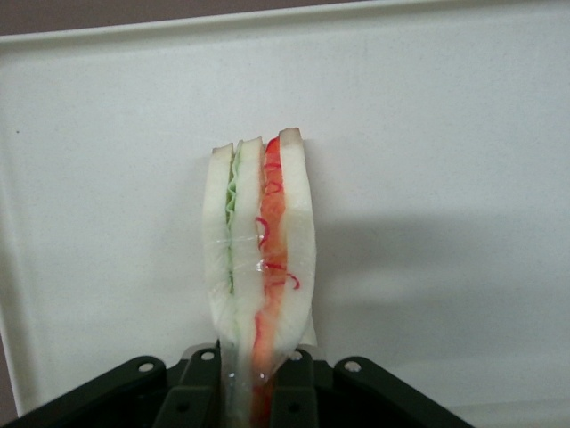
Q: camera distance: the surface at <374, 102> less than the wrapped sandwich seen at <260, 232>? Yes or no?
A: no
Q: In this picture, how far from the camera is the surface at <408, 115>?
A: 19.9 centimeters or so.
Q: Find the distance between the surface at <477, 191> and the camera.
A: About 20.5 centimeters from the camera.
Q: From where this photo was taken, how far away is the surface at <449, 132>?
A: Approximately 20.1 centimeters.
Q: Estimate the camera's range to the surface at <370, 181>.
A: 20.4 centimeters.
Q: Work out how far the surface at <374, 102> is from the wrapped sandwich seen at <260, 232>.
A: Around 11.1 centimeters, point to point.
